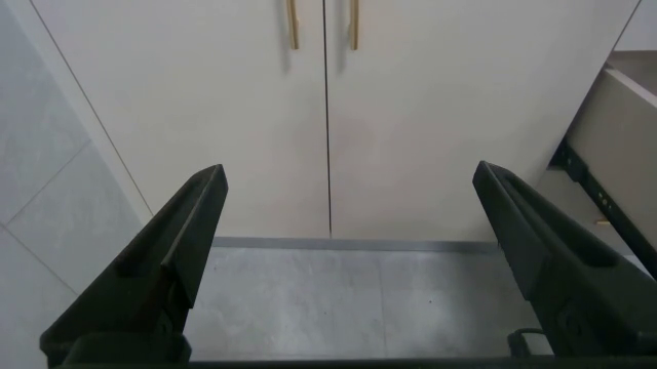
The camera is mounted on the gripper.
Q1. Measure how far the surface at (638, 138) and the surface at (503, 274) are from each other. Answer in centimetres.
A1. 46.3cm.

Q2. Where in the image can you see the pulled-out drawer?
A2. (619, 113)

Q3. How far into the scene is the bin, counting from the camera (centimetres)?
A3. Not visible.

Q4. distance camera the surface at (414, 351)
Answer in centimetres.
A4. 69.1cm.

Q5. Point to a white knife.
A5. No white knife in this image.

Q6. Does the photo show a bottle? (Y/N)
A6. N.

